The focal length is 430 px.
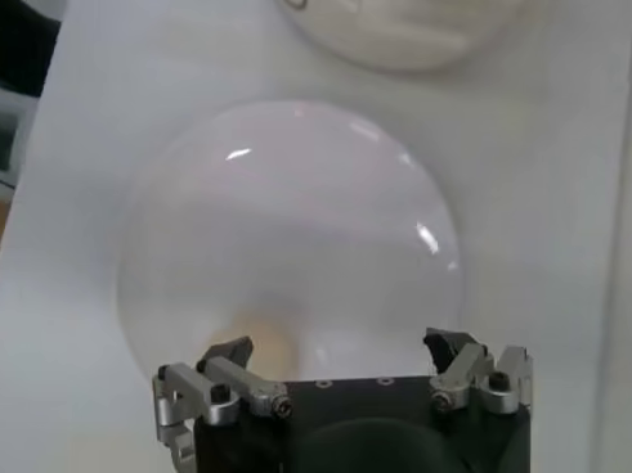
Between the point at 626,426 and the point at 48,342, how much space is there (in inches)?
22.50

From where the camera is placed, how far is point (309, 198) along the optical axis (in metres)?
0.410

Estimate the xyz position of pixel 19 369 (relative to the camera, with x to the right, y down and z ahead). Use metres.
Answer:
(-0.259, 0.116, 0.365)

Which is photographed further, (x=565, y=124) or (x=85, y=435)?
(x=565, y=124)

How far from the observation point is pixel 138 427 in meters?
0.372

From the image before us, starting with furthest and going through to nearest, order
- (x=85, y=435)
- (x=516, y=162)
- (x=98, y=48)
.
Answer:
(x=516, y=162) > (x=98, y=48) > (x=85, y=435)

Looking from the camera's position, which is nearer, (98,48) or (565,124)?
(98,48)

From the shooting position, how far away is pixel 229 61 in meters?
0.421

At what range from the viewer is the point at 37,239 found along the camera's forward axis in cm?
37.9

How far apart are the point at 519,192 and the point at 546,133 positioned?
75 millimetres

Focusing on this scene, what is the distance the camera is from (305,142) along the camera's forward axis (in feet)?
1.339

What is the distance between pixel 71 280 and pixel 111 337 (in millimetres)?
62

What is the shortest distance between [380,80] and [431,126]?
0.235ft

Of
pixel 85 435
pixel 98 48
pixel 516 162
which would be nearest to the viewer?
pixel 85 435

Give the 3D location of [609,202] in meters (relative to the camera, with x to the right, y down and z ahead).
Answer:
(0.320, -0.037, 0.457)

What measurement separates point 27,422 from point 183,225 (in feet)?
0.707

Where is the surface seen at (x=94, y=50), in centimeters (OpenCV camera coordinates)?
(-21.1, -17.7, 40.5)

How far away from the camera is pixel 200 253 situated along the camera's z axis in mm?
392

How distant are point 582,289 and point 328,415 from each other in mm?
408

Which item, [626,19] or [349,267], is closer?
[349,267]

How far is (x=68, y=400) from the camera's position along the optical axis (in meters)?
0.367

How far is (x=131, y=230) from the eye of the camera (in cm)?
38.1

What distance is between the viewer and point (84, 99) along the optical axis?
39.9 cm
